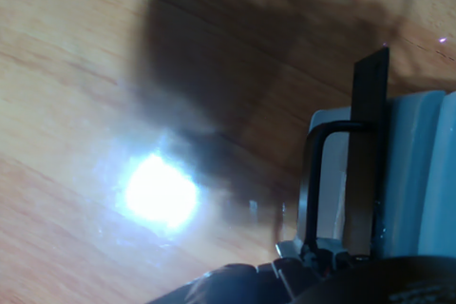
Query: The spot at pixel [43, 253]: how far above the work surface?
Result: 0 mm
